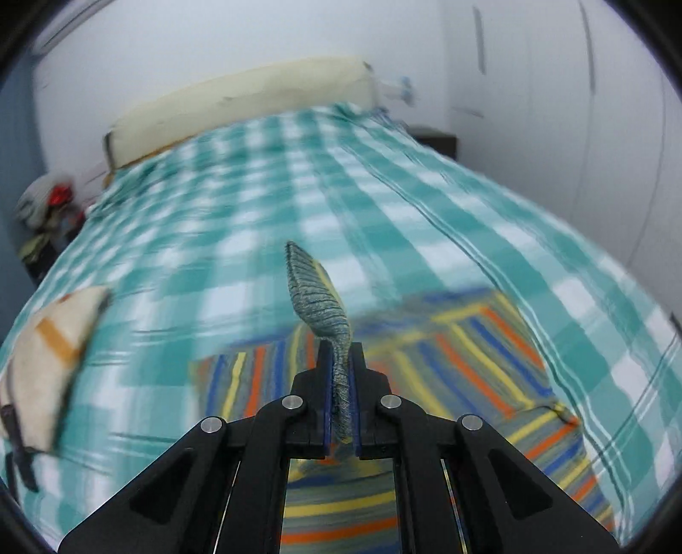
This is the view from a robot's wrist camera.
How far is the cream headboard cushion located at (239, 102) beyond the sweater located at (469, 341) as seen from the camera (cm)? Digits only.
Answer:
78.7
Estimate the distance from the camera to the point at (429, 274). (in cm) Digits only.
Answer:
36.3
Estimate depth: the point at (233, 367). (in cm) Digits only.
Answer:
27.2
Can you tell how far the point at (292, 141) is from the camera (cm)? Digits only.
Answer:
104.0
